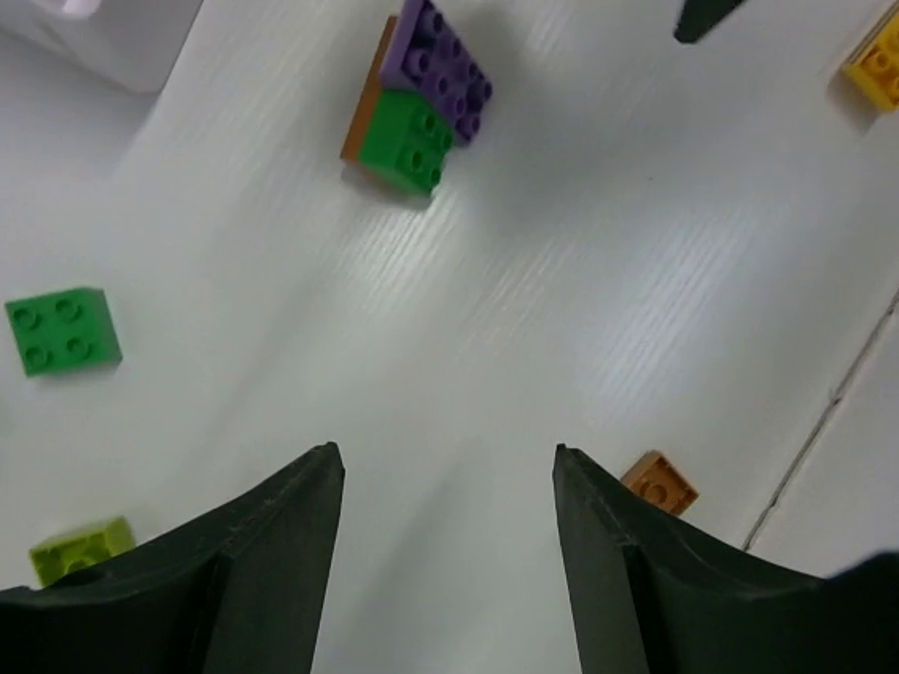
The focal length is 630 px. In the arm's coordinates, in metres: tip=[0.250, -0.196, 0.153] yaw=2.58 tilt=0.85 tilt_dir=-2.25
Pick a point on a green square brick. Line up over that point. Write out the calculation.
Green square brick: at (62, 329)
Spot straight below the gripper: (418, 413)
Error right in the picture ≈ -0.146 m
Error up in the picture ≈ 0.038 m
Picture right, in the arm's axes = (cos(yaw), sin(yaw)) = (cos(2.58), sin(2.58)) = (-0.846, 0.533)
Picture up, in the arm's axes = (-sin(yaw), cos(yaw)) = (-0.533, -0.846)
Move = error right × picture right + error up × picture up = -0.146 × (-0.846, 0.533) + 0.038 × (-0.533, -0.846) = (0.103, -0.110) m
New position = tip + move = (0.250, -0.196) + (0.103, -0.110) = (0.353, -0.306) m
Length of the move = √(0.103² + (-0.110)²) = 0.151 m
Lined up before moving (within 0.02 m)? 0.151 ≥ 0.02, so no
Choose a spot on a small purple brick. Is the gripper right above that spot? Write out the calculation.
Small purple brick: at (427, 62)
Spot straight below the gripper: (418, 413)
Error right in the picture ≈ 0.002 m
Error up in the picture ≈ 0.140 m
Picture right, in the arm's axes = (cos(yaw), sin(yaw)) = (cos(2.58), sin(2.58)) = (-0.846, 0.533)
Picture up, in the arm's axes = (-sin(yaw), cos(yaw)) = (-0.533, -0.846)
Move = error right × picture right + error up × picture up = 0.002 × (-0.846, 0.533) + 0.140 × (-0.533, -0.846) = (-0.076, -0.117) m
New position = tip + move = (0.250, -0.196) + (-0.076, -0.117) = (0.174, -0.313) m
Length of the move = √((-0.076)² + (-0.117)²) = 0.140 m
Lined up (within 0.02 m)? 0.140 ≥ 0.02, so no
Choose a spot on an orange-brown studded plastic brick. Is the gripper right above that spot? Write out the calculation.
Orange-brown studded plastic brick: at (653, 477)
Spot straight below the gripper: (418, 413)
Error right in the picture ≈ 0.115 m
Error up in the picture ≈ -0.035 m
Picture right, in the arm's axes = (cos(yaw), sin(yaw)) = (cos(2.58), sin(2.58)) = (-0.846, 0.533)
Picture up, in the arm's axes = (-sin(yaw), cos(yaw)) = (-0.533, -0.846)
Move = error right × picture right + error up × picture up = 0.115 × (-0.846, 0.533) + (-0.035) × (-0.533, -0.846) = (-0.079, 0.091) m
New position = tip + move = (0.250, -0.196) + (-0.079, 0.091) = (0.171, -0.105) m
Length of the move = √((-0.079)² + 0.091²) = 0.121 m
Lined up (within 0.02 m)? 0.121 ≥ 0.02, so no
